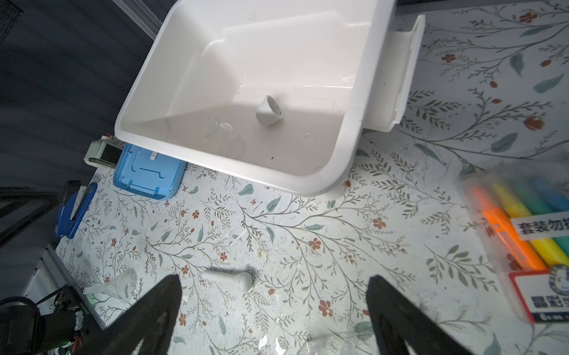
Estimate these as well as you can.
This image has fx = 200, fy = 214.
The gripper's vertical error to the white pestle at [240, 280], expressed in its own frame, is 181 mm down.
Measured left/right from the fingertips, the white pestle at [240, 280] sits 48 mm to the left.
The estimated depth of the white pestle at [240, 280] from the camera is 298 mm.
